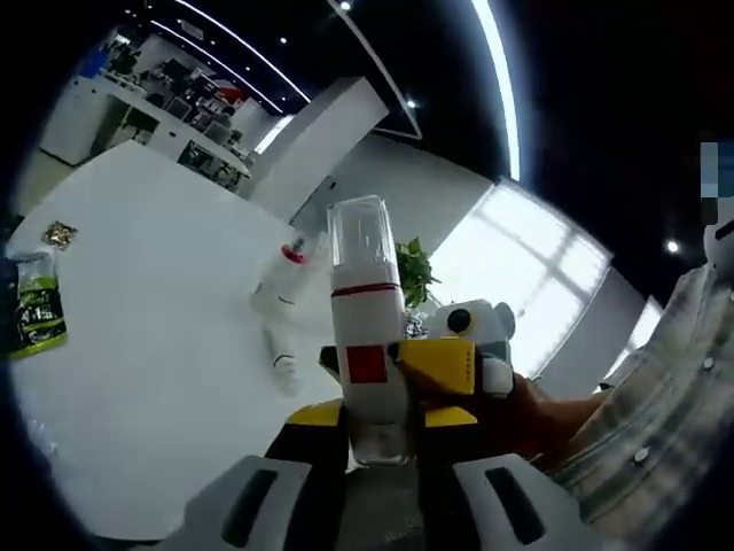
What's the depth of the point at (329, 116) in this frame?
Answer: ~2.3 metres.
What's the camera depth reading for the point at (533, 364)?
Answer: ~2.0 metres.
What's the camera's distance to the point at (548, 309)?
Answer: ~2.1 metres.
Work out which of the point at (224, 169) and the point at (179, 361) is closer to the camera.
Answer: The point at (179, 361).
Find the depth of the point at (508, 233).
Answer: ~2.4 metres.
So how far away from us is the point at (572, 333) in this picture?
Answer: ~1.9 metres.
The point at (533, 364) from the point at (329, 116), distance?
Answer: ~3.5 metres.
Please give distance of the point at (224, 169) from the point at (548, 309).
Answer: ~5.4 metres.
